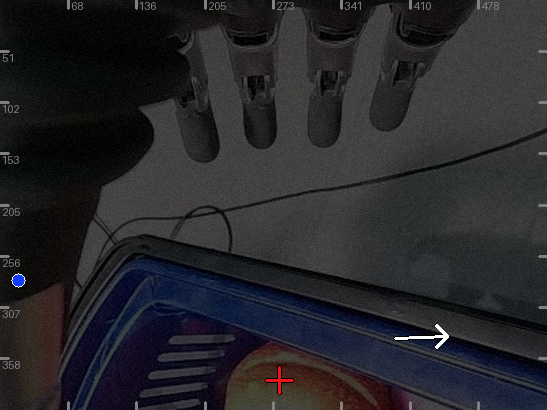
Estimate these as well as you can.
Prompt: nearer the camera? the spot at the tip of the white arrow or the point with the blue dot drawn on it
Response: the point with the blue dot drawn on it

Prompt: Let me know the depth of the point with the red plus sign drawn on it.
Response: 24.0 cm

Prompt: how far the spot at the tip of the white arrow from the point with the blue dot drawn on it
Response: 14.8 cm

